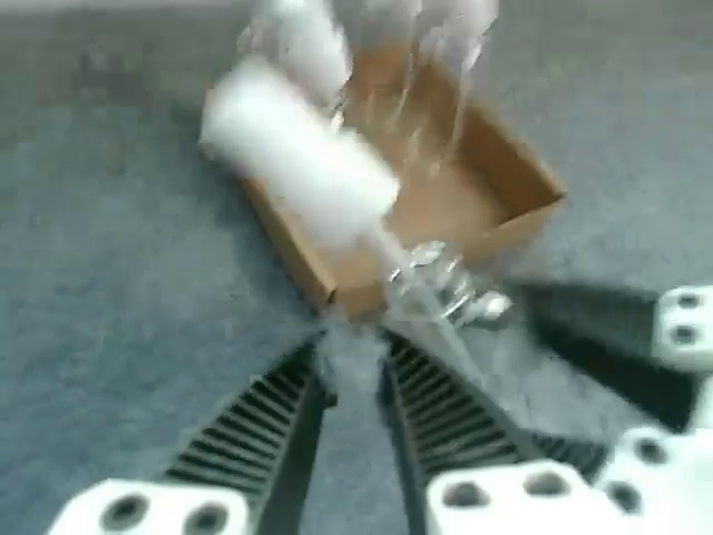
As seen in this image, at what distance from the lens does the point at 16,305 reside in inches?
9.53

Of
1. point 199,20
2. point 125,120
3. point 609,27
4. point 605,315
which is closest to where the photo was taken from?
point 605,315

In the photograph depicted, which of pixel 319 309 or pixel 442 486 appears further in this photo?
pixel 319 309

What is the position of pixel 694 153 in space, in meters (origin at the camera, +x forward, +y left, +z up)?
(0.350, -0.235, 0.079)

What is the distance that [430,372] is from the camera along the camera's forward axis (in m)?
0.11

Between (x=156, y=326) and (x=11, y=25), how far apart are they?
9.64 inches

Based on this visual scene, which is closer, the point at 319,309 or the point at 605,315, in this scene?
the point at 605,315

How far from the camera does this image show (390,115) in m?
0.33

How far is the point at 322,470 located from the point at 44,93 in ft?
0.90

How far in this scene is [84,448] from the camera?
216 mm

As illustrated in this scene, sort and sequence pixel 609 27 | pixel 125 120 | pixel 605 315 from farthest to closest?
pixel 609 27 > pixel 125 120 > pixel 605 315

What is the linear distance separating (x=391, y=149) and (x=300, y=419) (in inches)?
9.40

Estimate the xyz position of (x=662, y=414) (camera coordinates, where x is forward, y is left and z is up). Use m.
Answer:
(0.100, -0.061, -0.029)

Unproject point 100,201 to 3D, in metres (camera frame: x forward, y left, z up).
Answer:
(0.275, 0.139, 0.036)

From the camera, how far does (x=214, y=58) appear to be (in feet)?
1.11

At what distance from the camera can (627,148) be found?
1.129 feet

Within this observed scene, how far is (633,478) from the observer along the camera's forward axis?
78mm

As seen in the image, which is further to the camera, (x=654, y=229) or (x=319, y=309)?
(x=654, y=229)

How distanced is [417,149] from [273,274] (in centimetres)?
12.5

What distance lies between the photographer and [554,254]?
294 mm

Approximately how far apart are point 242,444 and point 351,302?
155 mm

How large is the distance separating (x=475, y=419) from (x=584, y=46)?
1.286 feet

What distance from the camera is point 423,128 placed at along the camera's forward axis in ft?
1.07
